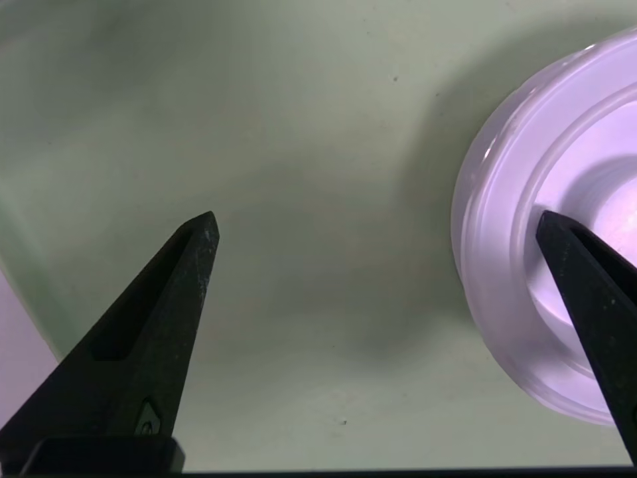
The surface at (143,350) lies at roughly 7.7cm from the camera.
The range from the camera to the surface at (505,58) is 12.3cm.
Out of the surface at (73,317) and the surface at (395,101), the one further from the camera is the surface at (73,317).
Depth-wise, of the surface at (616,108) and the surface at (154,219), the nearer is the surface at (616,108).
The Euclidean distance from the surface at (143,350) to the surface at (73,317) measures 11.5cm.
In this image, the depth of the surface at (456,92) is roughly 12.8cm.
